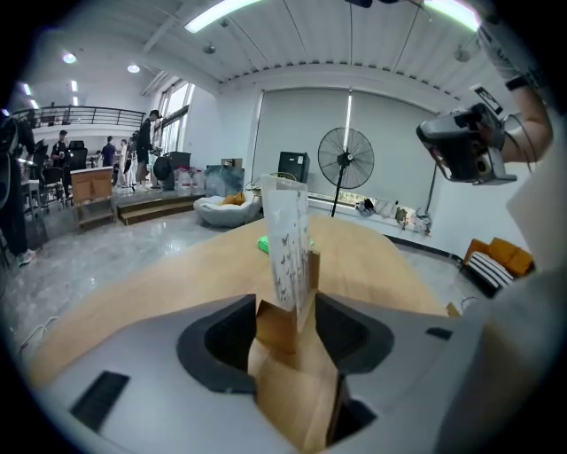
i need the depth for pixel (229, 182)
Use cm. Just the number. 211.0
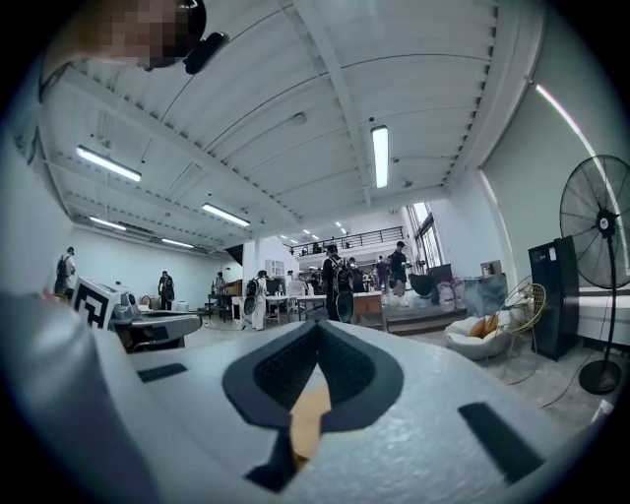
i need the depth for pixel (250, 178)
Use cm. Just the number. 231.7
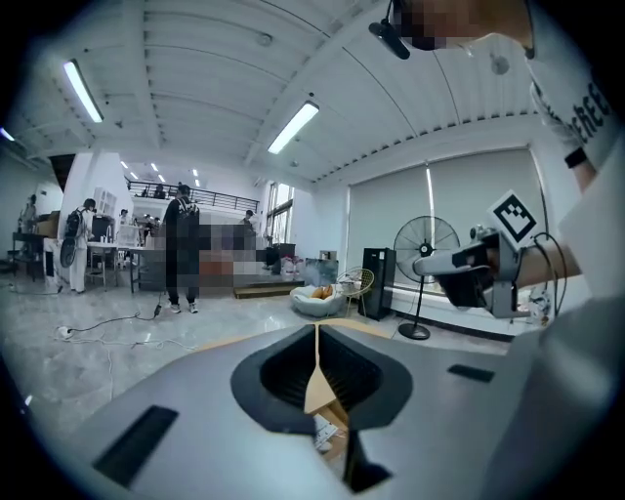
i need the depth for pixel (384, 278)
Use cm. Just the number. 192.6
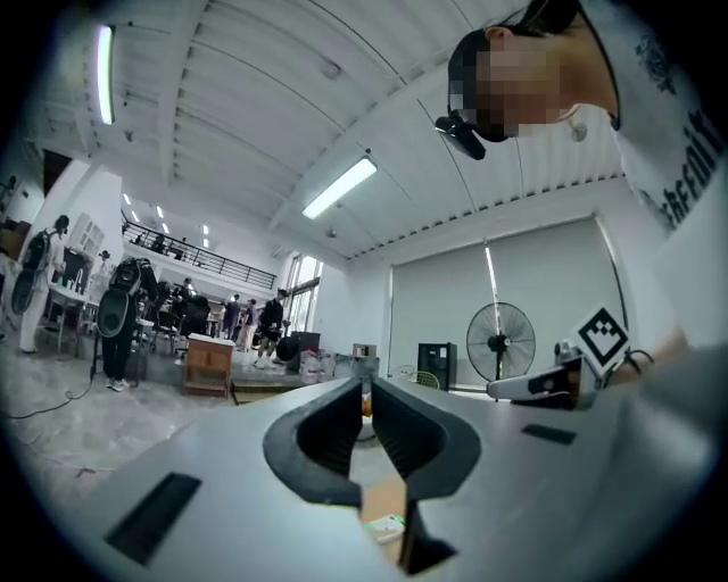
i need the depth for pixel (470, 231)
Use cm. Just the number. 226.0
